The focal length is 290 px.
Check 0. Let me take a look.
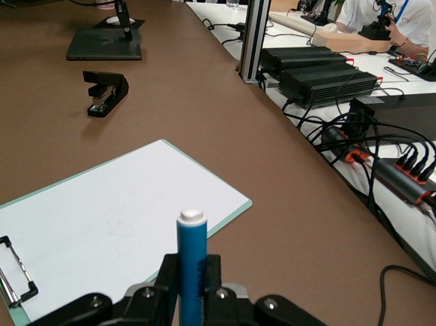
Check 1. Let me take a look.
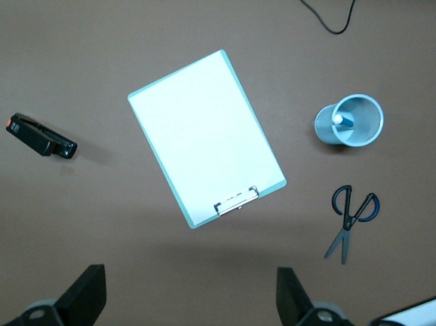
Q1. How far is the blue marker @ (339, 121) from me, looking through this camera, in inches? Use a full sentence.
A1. The blue marker @ (339, 121) sits 18.9in from the camera.

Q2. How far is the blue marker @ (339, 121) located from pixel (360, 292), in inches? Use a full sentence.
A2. The 3D distance between the blue marker @ (339, 121) and pixel (360, 292) comes to 14.8in.

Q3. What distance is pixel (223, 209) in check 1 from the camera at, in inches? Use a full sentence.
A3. The camera is separated from pixel (223, 209) in check 1 by 23.5in.

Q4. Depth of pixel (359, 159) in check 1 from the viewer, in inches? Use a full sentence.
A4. Pixel (359, 159) in check 1 is at a depth of 23.6in.

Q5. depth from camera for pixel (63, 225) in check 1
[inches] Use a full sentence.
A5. The distance from the camera to pixel (63, 225) in check 1 is 24.0in.

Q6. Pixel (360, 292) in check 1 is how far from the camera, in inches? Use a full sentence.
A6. In camera coordinates, pixel (360, 292) in check 1 has a depth of 23.8in.

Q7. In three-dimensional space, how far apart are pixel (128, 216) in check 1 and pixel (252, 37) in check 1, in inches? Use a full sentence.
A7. The estimated distance from pixel (252, 37) in check 1 to pixel (128, 216) in check 1 is 17.8in.

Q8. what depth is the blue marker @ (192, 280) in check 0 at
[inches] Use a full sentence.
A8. The blue marker @ (192, 280) in check 0 has a depth from the camera of 5.9in.

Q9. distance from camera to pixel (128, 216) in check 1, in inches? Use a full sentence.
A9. The range from the camera to pixel (128, 216) in check 1 is 23.9in.

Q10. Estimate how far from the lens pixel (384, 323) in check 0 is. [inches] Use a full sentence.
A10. The camera is separated from pixel (384, 323) in check 0 by 12.2in.

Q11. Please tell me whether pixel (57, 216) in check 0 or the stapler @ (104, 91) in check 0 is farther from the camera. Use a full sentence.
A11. In terms of distance to the camera, between pixel (57, 216) in check 0 and the stapler @ (104, 91) in check 0 the larger belongs to the stapler @ (104, 91) in check 0.

